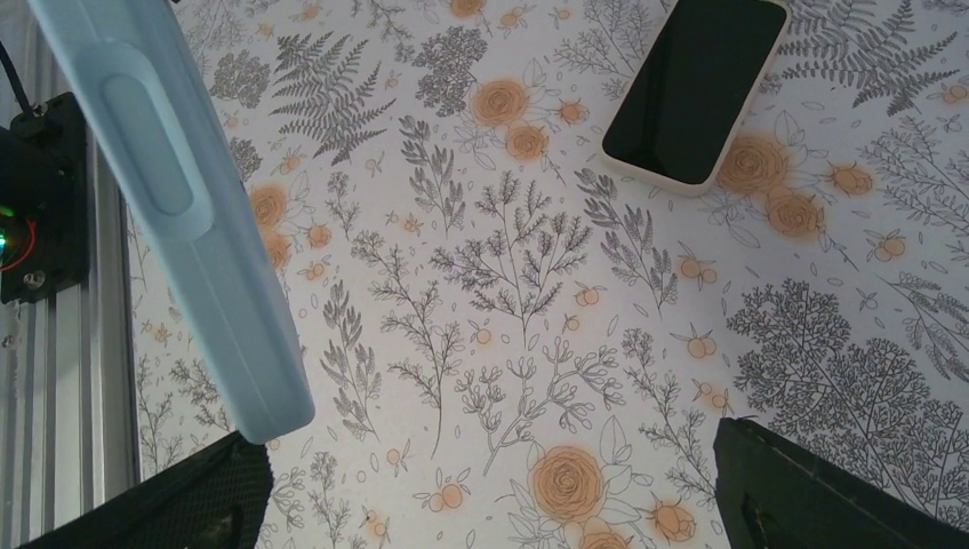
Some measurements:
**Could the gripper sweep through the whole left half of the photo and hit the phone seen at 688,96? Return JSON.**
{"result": "no"}

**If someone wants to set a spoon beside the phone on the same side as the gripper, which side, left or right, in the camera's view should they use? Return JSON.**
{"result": "left"}

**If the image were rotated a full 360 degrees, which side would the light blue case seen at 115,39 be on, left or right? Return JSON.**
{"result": "left"}

